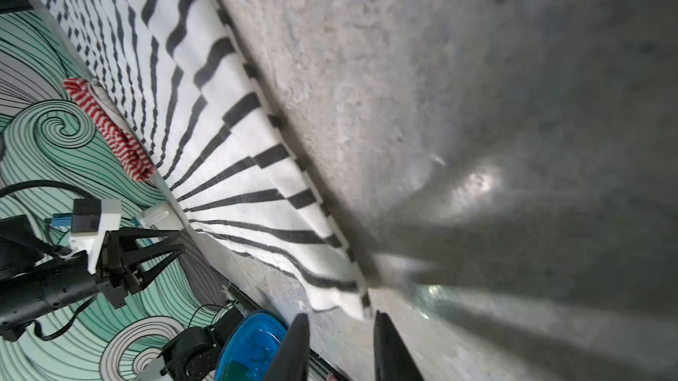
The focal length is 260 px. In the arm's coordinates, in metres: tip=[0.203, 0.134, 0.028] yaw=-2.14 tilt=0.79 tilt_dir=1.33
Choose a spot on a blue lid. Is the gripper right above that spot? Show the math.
Blue lid: pixel (254, 359)
Spot straight below the gripper: (356, 302)
Offset right in the picture ~ -0.005 m
Offset up in the picture ~ 0.019 m, ignoring height (the point only appears below the landing spot because of the viewpoint)
Picture right, in the arm's axes = (cos(yaw), sin(yaw)) = (cos(-2.14), sin(-2.14)) = (-0.539, -0.842)
Picture up, in the arm's axes = (-sin(yaw), cos(yaw)) = (0.842, -0.539)
Move = offset right * picture right + offset up * picture up = -0.005 * (-0.539, -0.842) + 0.019 * (0.842, -0.539) = (0.019, -0.006) m
Goal = tip + move = (0.203, 0.134) + (0.019, -0.006) = (0.222, 0.128) m
Distance to move = sqrt(0.019**2 + (-0.006)**2) = 0.01992 m
Lined up (within 0.02 m)? 0.01992 < 0.02, so yes
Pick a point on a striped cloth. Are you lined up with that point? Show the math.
Striped cloth: pixel (142, 18)
Spot straight below the gripper: (356, 302)
Offset right in the picture ~ -0.143 m
Offset up in the picture ~ 0.075 m
Picture right, in the arm's axes = (cos(yaw), sin(yaw)) = (cos(-2.14), sin(-2.14)) = (-0.539, -0.842)
Picture up, in the arm's axes = (-sin(yaw), cos(yaw)) = (0.842, -0.539)
Move = offset right * picture right + offset up * picture up = -0.143 * (-0.539, -0.842) + 0.075 * (0.842, -0.539) = (0.140, 0.080) m
Goal = tip + move = (0.203, 0.134) + (0.140, 0.080) = (0.343, 0.214) m
Distance to move = sqrt(0.140**2 + 0.080**2) = 0.161 m
Lined up (within 0.02 m)? 0.161 >= 0.02, so no
